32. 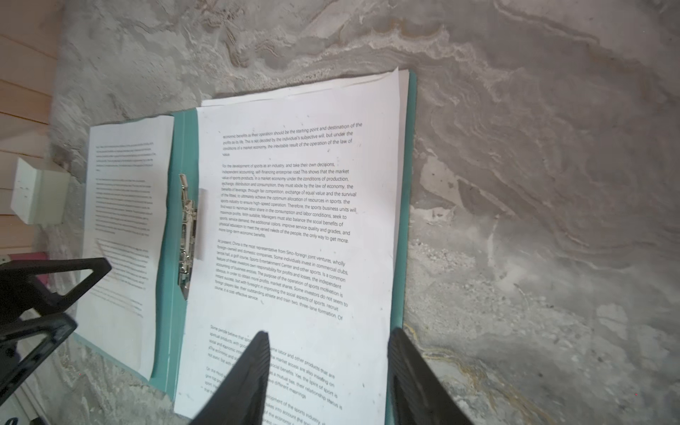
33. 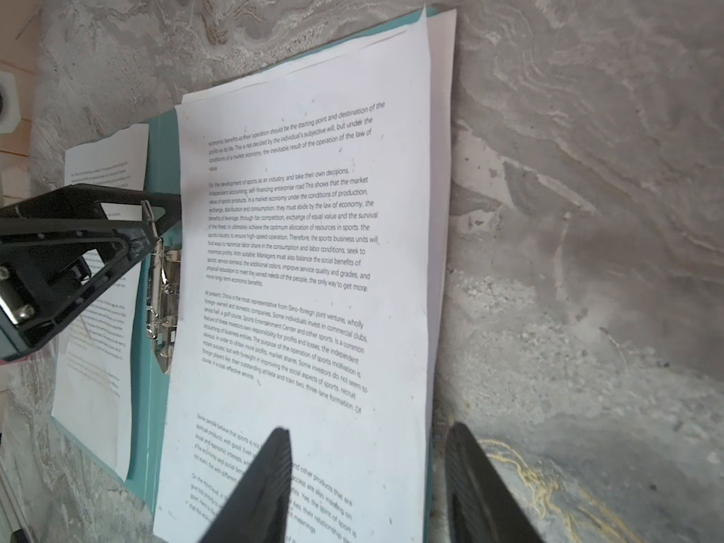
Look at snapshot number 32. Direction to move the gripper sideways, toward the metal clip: left.
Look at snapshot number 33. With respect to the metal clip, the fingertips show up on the right side of the frame.
